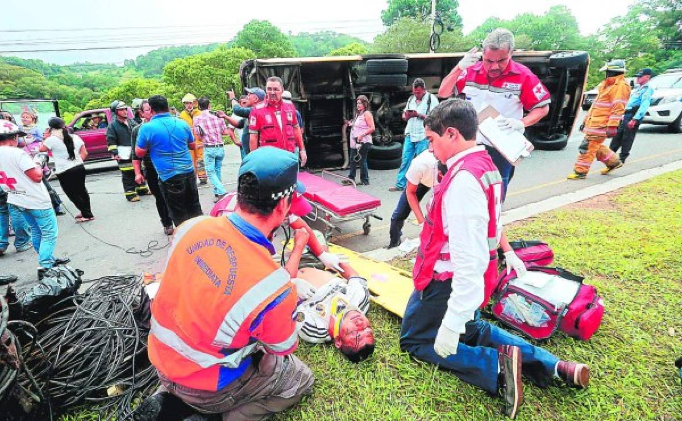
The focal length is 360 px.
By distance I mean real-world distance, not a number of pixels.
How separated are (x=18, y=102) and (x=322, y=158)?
316 inches

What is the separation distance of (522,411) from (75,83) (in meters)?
77.4

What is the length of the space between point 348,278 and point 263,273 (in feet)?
5.12

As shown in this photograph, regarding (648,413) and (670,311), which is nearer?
(648,413)

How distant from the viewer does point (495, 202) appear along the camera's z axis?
1.91 meters

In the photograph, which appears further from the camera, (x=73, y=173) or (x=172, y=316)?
(x=73, y=173)

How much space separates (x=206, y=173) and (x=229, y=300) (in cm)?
648

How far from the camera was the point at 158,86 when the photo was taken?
3441 cm

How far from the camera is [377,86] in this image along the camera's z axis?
316 inches

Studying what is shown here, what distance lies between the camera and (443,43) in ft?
132

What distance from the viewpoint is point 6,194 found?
183 inches

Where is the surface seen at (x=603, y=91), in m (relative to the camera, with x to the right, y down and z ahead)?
(4.89, -2.23, 6.69)

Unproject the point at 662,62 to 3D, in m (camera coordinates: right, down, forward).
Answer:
(24.87, -11.46, 27.83)

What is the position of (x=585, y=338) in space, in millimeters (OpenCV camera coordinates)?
(1785, 937, 2629)

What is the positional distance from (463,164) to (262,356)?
1.51 meters

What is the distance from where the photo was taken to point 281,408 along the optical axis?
207cm

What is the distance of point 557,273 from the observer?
9.54 ft

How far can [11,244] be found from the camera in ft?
16.9

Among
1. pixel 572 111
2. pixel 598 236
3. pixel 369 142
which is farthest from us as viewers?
pixel 572 111

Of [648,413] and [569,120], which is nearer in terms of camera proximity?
[648,413]

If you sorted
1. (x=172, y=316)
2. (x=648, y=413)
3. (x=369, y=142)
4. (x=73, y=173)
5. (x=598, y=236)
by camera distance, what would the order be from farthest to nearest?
(x=369, y=142) → (x=73, y=173) → (x=598, y=236) → (x=648, y=413) → (x=172, y=316)

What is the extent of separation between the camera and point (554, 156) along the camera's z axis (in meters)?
9.05

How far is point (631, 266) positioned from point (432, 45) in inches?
426
